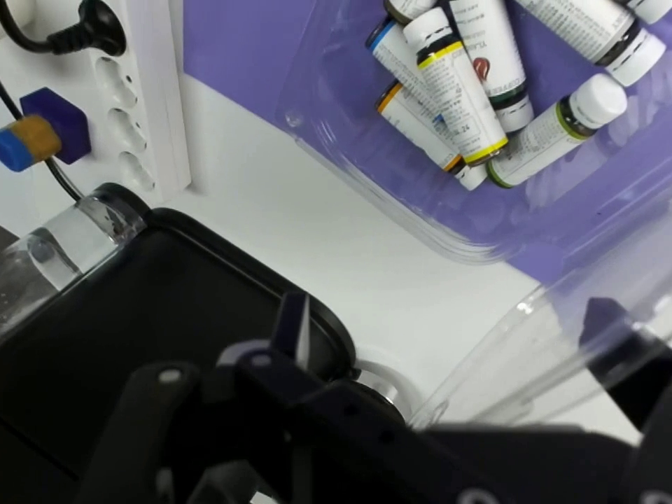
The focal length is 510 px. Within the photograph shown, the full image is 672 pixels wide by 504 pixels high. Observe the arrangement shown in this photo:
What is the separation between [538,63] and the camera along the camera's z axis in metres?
0.264

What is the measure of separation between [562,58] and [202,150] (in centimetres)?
30.4

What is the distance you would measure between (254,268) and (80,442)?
0.211 m

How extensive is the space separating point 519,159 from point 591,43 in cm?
6.7

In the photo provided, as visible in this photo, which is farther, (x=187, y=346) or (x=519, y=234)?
(x=187, y=346)

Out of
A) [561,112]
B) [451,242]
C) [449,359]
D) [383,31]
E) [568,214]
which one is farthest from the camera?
[449,359]

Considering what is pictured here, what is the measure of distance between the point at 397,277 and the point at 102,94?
0.279m

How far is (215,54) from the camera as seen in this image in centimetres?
37.7

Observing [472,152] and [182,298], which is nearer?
[472,152]

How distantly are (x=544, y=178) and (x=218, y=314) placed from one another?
0.328 m

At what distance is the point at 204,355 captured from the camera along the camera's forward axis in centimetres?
47.4

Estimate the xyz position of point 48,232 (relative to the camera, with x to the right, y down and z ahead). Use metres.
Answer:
(-0.289, -0.020, 0.527)

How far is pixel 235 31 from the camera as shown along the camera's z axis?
35.5 centimetres

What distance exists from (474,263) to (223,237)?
266mm

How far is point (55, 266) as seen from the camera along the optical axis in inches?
20.10

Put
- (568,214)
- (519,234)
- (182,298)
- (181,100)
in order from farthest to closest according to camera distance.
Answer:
(182,298) → (181,100) → (519,234) → (568,214)

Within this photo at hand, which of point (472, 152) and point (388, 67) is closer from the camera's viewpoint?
point (472, 152)

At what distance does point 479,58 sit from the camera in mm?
254

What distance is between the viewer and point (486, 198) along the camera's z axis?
327mm

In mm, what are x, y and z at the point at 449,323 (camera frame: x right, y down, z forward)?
(96, 60, 432)

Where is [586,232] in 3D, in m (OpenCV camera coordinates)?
(0.155, -0.012, 0.313)

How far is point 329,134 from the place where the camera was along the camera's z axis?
365mm

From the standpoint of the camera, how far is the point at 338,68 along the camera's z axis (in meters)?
0.328
